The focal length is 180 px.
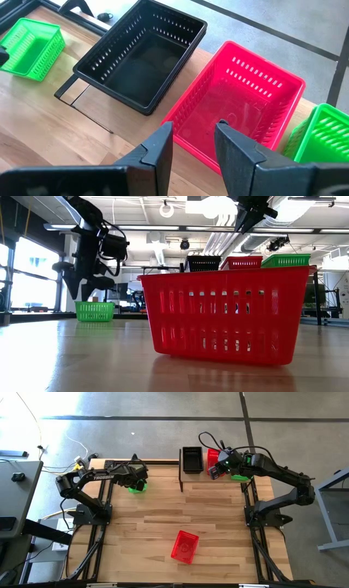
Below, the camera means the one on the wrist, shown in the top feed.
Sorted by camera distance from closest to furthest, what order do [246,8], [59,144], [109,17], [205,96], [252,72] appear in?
[252,72]
[205,96]
[59,144]
[109,17]
[246,8]

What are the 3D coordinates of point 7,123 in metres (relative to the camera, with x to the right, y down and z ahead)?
(-0.392, 0.057, 0.405)

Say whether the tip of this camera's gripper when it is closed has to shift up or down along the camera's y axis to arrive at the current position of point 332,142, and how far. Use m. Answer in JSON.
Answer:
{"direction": "down", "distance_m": 0.042}

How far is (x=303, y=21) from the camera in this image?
1.708 meters

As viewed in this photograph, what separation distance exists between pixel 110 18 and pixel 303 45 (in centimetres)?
176.0

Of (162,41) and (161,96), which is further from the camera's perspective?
(162,41)

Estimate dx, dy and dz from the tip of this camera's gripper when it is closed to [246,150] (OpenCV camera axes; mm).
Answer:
(16, 2, -40)

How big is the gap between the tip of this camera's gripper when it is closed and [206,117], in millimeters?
170

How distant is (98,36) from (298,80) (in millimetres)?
514

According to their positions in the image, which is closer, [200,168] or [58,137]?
[200,168]

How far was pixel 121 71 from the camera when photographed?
28.7cm

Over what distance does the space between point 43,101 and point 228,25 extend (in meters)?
1.618

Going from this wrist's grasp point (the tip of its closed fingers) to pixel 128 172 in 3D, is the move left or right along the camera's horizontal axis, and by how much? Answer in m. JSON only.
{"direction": "left", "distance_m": 0.020}

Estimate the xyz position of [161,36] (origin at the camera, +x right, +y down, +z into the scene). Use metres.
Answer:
(-0.028, -0.110, 0.310)

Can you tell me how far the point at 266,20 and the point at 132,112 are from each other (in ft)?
6.134

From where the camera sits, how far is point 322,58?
1.530 metres

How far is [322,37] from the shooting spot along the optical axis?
162.8 centimetres

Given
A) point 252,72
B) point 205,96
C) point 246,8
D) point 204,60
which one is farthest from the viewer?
point 246,8

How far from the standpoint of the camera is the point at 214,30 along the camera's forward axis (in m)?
1.624

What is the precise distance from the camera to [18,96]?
0.433 m

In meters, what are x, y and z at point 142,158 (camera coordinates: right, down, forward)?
(-0.013, 0.021, 0.062)

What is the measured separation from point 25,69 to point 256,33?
5.589 feet

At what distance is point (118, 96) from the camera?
210 millimetres

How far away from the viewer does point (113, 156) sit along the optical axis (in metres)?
0.385

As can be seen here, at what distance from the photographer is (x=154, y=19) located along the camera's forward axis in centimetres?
29.3

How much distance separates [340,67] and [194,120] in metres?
1.846
